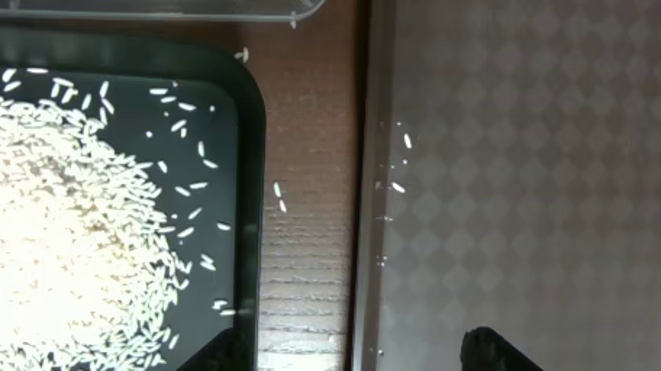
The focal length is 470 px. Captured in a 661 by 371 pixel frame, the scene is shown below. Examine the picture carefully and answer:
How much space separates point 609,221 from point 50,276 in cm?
26.3

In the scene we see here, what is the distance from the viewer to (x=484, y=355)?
8.0 cm

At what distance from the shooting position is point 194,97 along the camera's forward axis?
197 mm

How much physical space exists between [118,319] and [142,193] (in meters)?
0.055

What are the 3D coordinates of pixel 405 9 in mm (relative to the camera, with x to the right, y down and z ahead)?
(33, -78, 207)

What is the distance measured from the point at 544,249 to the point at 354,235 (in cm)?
9.8

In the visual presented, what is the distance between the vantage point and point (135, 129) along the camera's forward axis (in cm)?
19.5

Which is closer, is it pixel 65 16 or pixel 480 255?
pixel 65 16

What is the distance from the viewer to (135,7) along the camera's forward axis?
0.189 meters

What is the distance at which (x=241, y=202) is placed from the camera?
20.5 cm

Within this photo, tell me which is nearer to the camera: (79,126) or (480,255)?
(79,126)

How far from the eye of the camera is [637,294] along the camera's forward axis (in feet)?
0.804

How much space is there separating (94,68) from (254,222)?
0.088m

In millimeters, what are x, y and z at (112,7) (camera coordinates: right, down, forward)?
(-85, -70, 187)

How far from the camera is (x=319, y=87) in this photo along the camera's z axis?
0.207 meters

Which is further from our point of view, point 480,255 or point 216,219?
point 480,255

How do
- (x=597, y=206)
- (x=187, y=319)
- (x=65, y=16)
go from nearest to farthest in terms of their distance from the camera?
(x=65, y=16), (x=187, y=319), (x=597, y=206)

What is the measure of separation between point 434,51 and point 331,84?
49mm

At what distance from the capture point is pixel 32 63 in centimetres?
18.6

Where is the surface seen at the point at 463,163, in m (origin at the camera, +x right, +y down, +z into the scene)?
(0.063, -0.011, 0.220)

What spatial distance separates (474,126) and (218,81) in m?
0.117

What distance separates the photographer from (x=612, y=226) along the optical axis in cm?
23.7

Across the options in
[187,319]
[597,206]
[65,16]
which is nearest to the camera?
[65,16]
